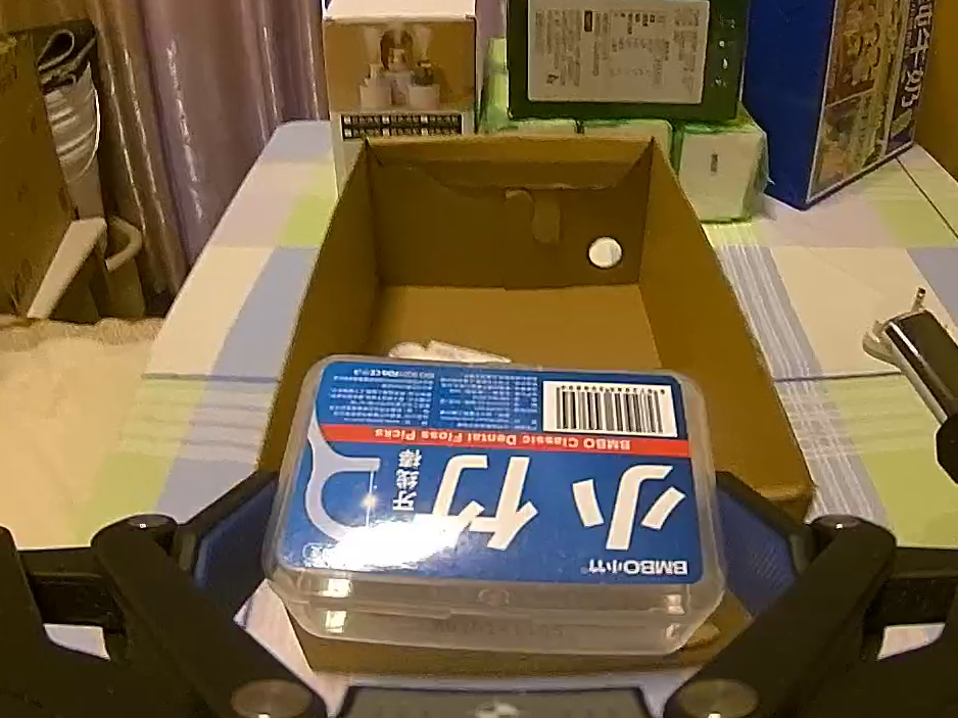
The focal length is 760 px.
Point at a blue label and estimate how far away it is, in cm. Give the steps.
Location: (433, 471)
Endpoints: (296, 464), (695, 483)
Size in pixels = sqrt((695 - 296)^2 + (483 - 464)^2) = 399 px
Real size ≈ 7.4 cm
Depth = focal length * real size / size in pixels = 760 * 7.4 / 399 = 14.1 cm
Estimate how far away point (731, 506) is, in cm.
12.8
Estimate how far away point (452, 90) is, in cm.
65.8
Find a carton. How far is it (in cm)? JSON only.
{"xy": [2, 185], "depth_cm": 107.5}
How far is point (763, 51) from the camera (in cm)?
67.1
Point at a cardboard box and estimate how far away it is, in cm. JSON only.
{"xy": [842, 29], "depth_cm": 61.9}
